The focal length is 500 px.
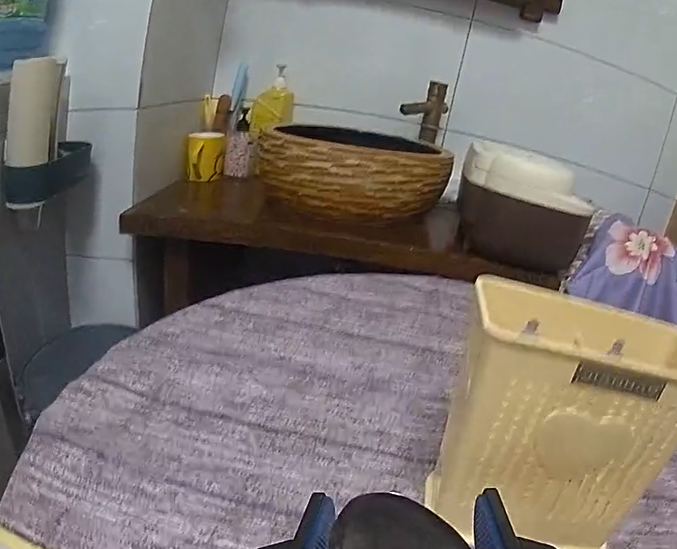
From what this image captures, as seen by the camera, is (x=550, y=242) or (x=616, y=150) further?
(x=616, y=150)

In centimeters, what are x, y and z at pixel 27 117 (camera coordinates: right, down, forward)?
(-46.6, -25.9, 61.1)

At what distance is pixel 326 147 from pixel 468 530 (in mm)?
648

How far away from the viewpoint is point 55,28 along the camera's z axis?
0.754m

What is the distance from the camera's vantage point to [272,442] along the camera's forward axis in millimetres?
341

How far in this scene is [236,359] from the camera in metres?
0.434

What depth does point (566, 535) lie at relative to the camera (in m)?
0.259

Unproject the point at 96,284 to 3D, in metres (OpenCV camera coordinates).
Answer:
(-0.503, -0.002, 0.945)

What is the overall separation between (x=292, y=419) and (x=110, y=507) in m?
0.156

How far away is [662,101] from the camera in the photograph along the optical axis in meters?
1.067

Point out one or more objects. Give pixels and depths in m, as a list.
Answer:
- round desk (243,401): 0.381 m
- tap (433,106): 1.068 m
- woven-textured basin (355,179): 0.808 m
- dark wooden counter (258,222): 0.825 m
- walls (646,79): 1.054 m

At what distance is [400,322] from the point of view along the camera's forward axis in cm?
53.9

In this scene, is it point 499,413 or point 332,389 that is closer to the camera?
point 499,413

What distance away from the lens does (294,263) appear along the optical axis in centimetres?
122.9

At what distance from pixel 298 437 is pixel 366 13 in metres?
1.058

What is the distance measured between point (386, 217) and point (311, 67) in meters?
0.522

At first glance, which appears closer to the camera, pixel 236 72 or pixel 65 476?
pixel 65 476

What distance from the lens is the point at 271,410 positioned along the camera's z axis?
1.231 feet
